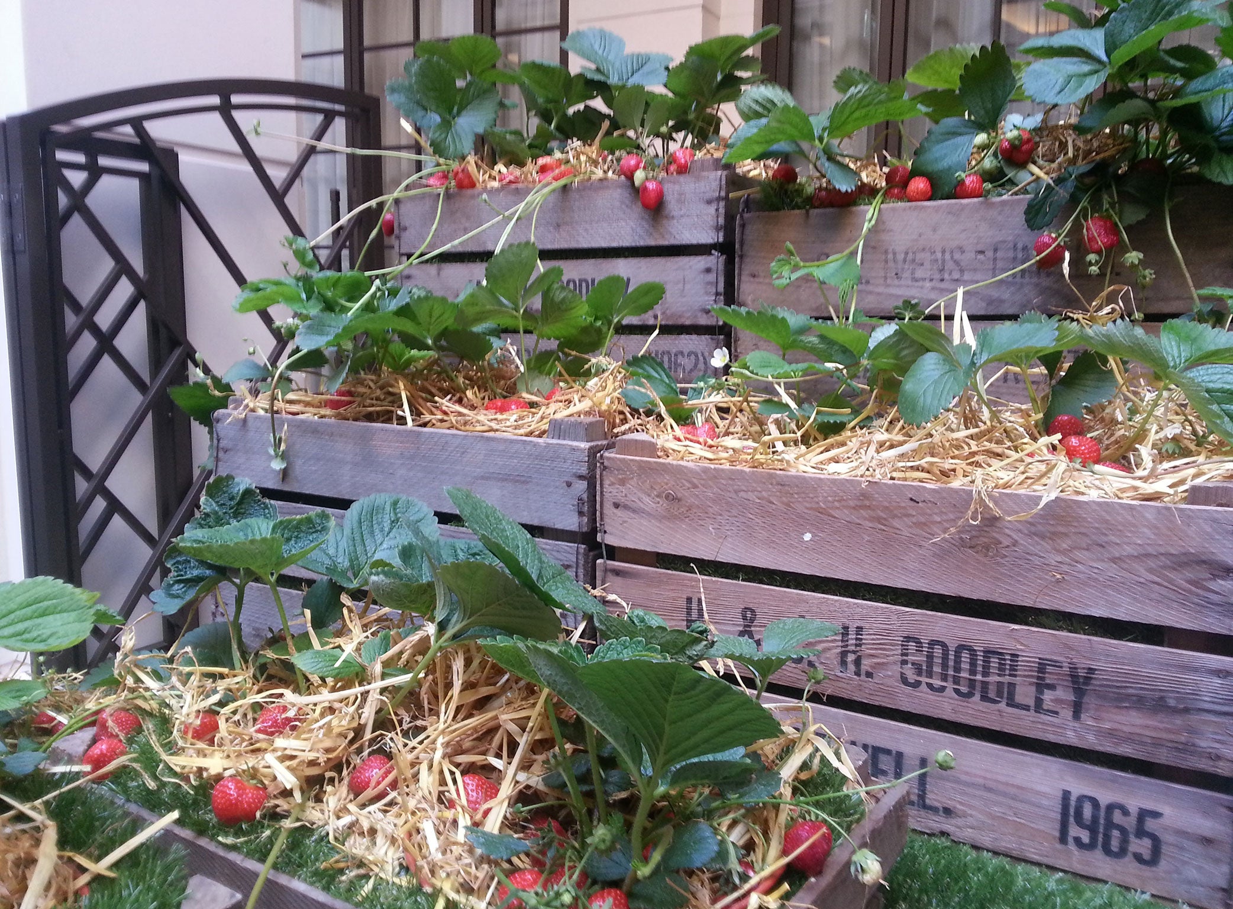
Measured end to end, the serrated leaf at pixel x=522, y=554 is approximately 13.0 cm.
The overall length of the cluster of strawberries at pixel x=1079, y=442 works out to 9.1 cm.
The serrated leaf at pixel x=522, y=554 appears at a camera distance of 85.3 cm.
Between the wooden planter box at pixel x=418, y=474 and the cluster of strawberries at pixel x=1079, y=442, the lens is nearest to the cluster of strawberries.
Measured in 3D, the distance from the serrated leaf at pixel x=522, y=554 to the weathered wooden crate at pixel x=813, y=895 is 29.8 cm.
The direct distance between the wooden planter box at pixel x=418, y=474 and the cluster of strawberries at pixel x=1079, y=442 works out to 73.8 cm.
